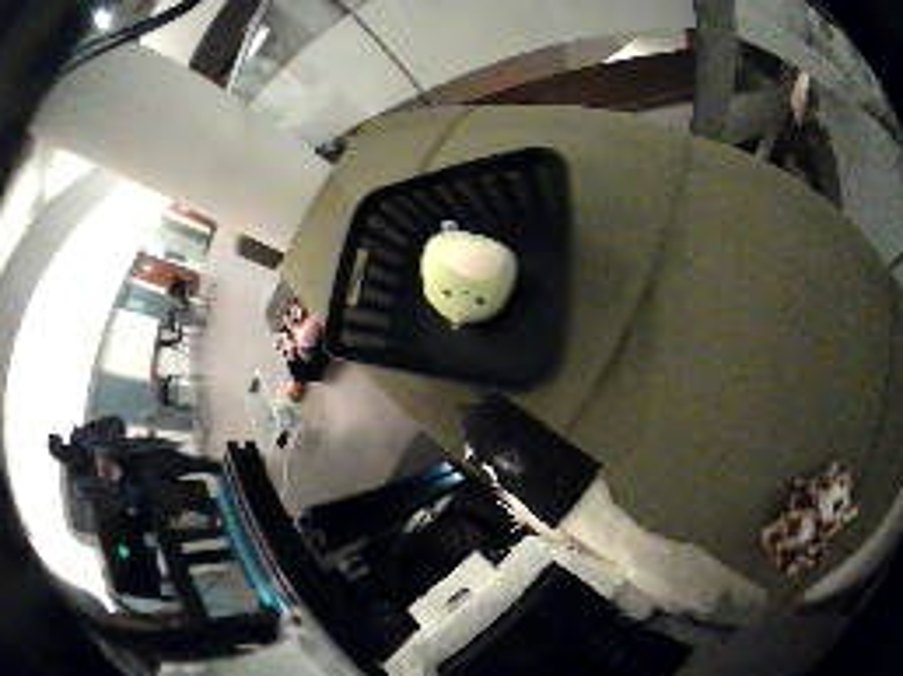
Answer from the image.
Q1. Before I do anything, I need to know how wide the round pale-green plush toy is. Give it in mm. Answer in JSON.
A1. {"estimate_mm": 125}

Q2. distance from camera to the round pale-green plush toy? Give it in mm. Answer in JSON.
A2. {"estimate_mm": 334}

Q3. What's the range from the camera to the black slatted container located at <509, 197>? Give it in mm. Answer in JSON.
A3. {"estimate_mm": 389}

